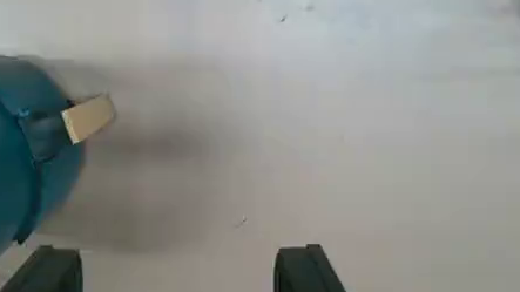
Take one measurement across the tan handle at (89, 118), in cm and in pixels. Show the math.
True span: about 3.8 cm
Opposite edges: (82, 102), (96, 132)
Apparent span = sqrt((96 - 82)^2 + (132 - 102)^2) = 33 px
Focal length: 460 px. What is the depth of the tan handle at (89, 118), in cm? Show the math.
Distance from the camera = focal length * true span / apparent span = 460 * 3.8 / 33 = 53.0 cm
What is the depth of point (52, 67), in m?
0.57
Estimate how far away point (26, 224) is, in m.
0.46
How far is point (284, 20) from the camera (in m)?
0.55
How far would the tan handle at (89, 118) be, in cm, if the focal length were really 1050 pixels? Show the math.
Distance from the camera = focal length * true span / apparent span = 1050 * 3.8 / 33 = 120.9 cm
